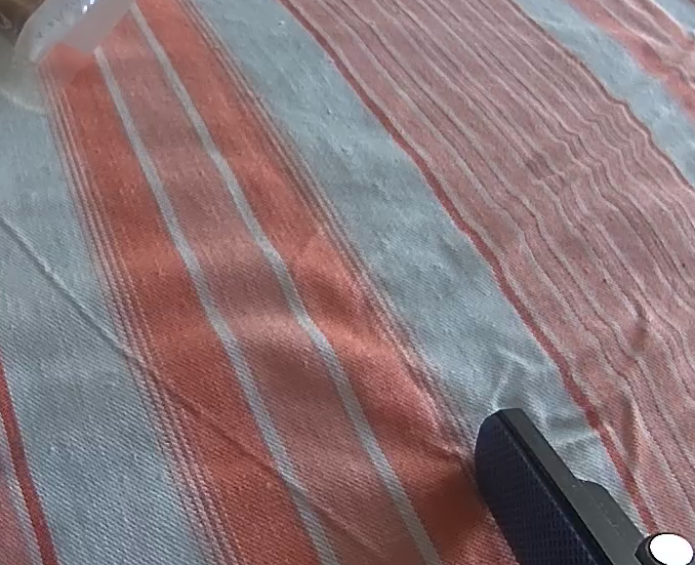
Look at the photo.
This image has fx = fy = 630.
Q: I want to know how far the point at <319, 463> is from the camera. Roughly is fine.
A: 12 cm
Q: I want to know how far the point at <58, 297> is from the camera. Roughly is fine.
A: 12 cm
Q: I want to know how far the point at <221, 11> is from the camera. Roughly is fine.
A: 18 cm
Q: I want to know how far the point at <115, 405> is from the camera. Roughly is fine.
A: 11 cm
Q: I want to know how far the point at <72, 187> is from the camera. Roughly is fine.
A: 14 cm
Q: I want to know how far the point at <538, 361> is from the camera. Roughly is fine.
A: 13 cm
